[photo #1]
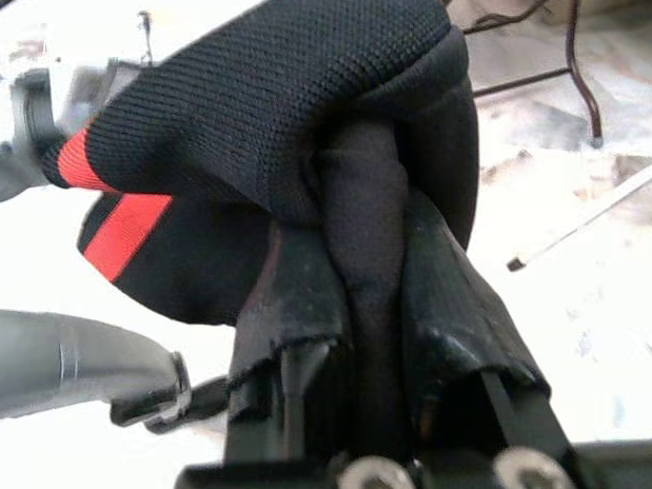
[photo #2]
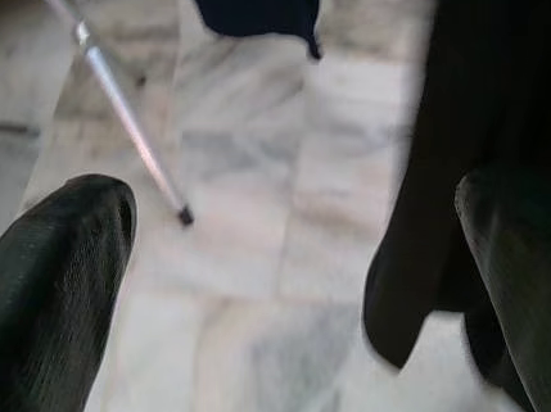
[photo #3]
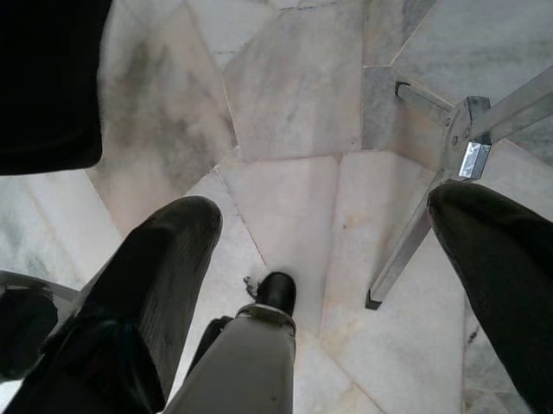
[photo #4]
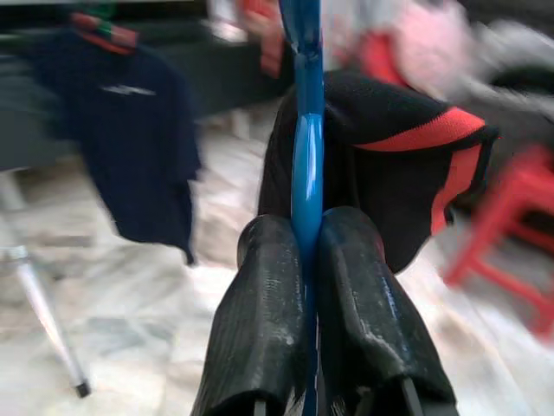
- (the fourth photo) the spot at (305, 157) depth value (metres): 0.098
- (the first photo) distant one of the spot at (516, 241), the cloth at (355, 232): spot at (516, 241)
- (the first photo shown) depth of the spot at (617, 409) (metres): 0.804
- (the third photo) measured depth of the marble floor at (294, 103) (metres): 0.639
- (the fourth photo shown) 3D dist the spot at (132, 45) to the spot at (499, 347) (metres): 1.214
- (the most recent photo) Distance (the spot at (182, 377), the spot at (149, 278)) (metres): 0.354
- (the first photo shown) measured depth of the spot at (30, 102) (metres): 0.221
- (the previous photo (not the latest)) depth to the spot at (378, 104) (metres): 0.627
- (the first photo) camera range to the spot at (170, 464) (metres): 0.767
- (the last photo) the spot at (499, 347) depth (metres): 0.986
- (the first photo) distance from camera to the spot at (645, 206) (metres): 1.027
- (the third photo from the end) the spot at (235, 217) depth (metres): 0.904
